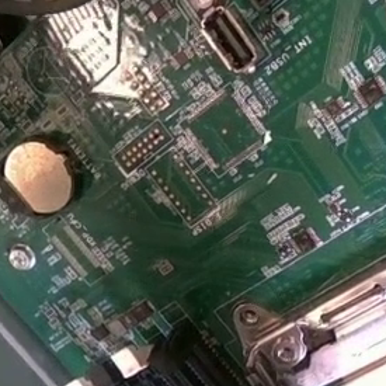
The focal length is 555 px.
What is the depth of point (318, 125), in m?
0.13
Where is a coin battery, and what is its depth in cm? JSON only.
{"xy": [39, 175], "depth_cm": 14.8}
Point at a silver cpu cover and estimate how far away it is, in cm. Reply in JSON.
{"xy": [368, 326], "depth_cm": 14.4}
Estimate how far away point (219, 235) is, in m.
0.15
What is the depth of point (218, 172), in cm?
14.3
